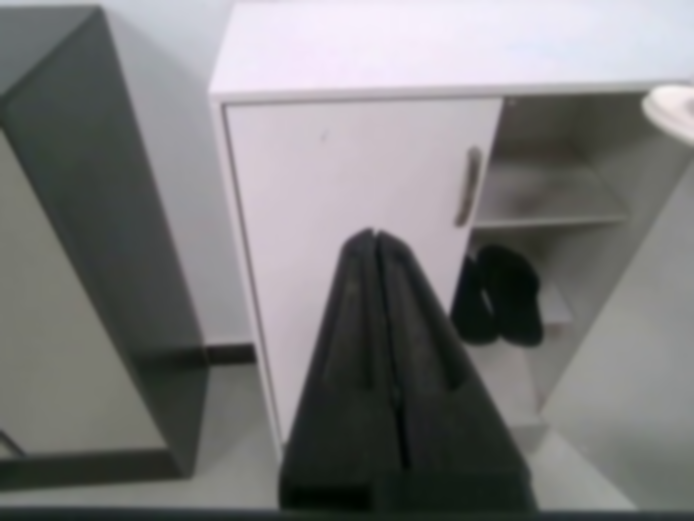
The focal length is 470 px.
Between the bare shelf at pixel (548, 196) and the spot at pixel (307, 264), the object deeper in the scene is the bare shelf at pixel (548, 196).
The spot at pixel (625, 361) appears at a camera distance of 622 mm.
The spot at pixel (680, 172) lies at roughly 495 mm from the camera.
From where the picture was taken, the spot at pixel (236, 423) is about 913 mm away.
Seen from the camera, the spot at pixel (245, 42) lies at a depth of 446 mm.
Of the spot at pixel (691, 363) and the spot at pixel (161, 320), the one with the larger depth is the spot at pixel (161, 320).
